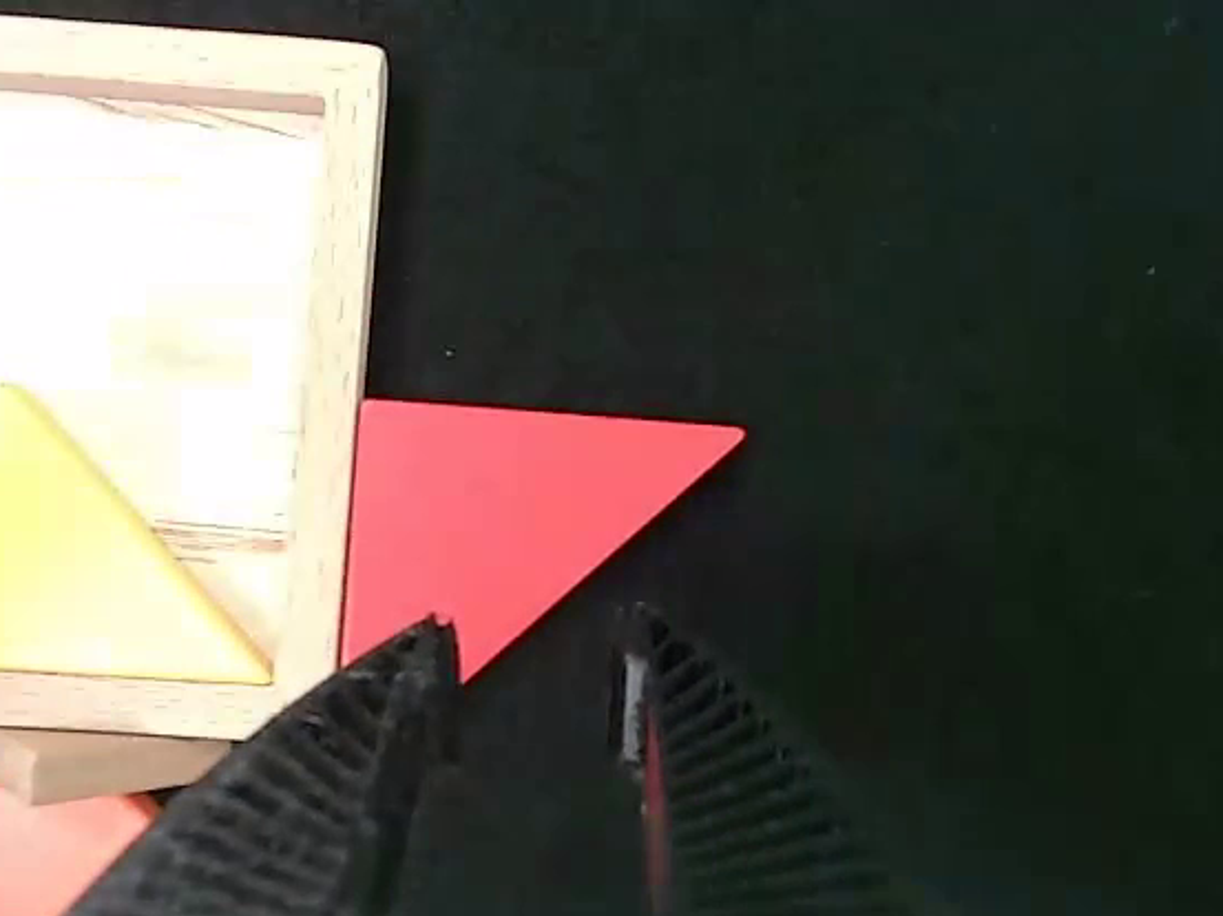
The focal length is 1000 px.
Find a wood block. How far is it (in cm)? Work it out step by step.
Location: (69, 764)
Opposite edges: (88, 798), (92, 734)
Size in the image = sqrt((92 - 88)^2 + (798 - 734)^2) = 64 px
Actual size: about 1.1 cm
Depth = focal length * actual size / size in the image = 1000 * 1.1 / 64 = 17.2 cm
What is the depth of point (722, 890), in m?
0.088
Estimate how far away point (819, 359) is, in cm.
18.9
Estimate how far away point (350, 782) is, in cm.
10.3
